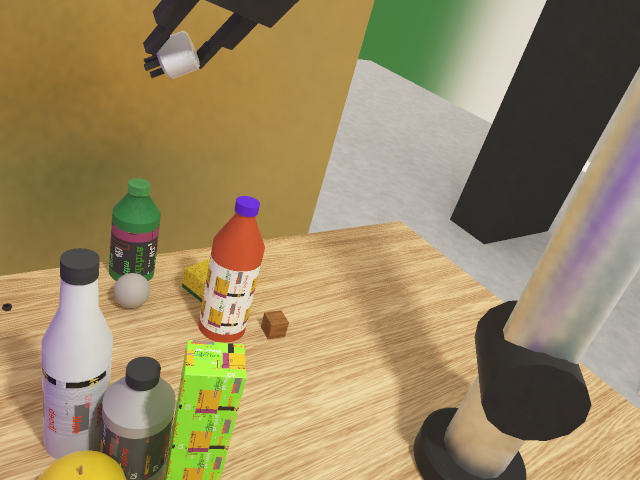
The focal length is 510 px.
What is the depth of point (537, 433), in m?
0.521
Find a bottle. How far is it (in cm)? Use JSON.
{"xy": [75, 359], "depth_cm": 45.1}
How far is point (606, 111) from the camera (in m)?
2.727
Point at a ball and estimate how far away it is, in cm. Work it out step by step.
Position in the image: (131, 290)
Edges: (113, 290), (149, 290)
Size in the image = 149 - 113 = 36 px
Actual size ≈ 4.7 cm
Distance from the camera = focal length * actual size / size in the image = 510 * 4.7 / 36 = 66.6 cm
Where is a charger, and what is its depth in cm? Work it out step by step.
Position in the image: (174, 57)
Edges: (144, 67), (194, 48)
Size in the image = sqrt((194 - 144)^2 + (67 - 48)^2) = 53 px
Actual size ≈ 4.9 cm
Distance from the camera = focal length * actual size / size in the image = 510 * 4.9 / 53 = 47.2 cm
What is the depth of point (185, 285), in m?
0.786
